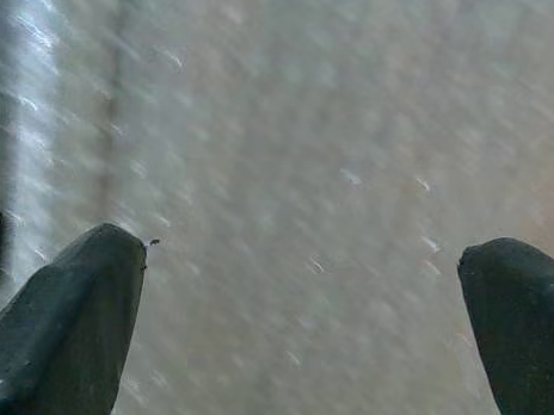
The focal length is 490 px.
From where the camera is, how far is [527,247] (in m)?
0.088

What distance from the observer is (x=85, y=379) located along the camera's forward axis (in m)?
0.068

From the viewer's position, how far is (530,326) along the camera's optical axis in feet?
0.244

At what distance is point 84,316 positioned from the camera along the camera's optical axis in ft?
0.216

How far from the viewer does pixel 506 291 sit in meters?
0.080

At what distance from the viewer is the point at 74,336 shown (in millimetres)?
64

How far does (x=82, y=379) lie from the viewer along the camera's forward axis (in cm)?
6.8

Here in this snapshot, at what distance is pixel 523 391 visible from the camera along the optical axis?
80 mm

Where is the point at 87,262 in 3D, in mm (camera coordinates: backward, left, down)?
(-72, 29, 8)

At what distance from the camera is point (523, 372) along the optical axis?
80mm

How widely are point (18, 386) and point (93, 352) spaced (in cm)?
1.7

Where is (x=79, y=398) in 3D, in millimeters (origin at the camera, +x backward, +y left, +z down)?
(-67, 28, 27)

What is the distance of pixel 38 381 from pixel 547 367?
7.1 centimetres

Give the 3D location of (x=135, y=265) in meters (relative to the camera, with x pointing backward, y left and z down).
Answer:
(-0.091, 0.027, 0.011)
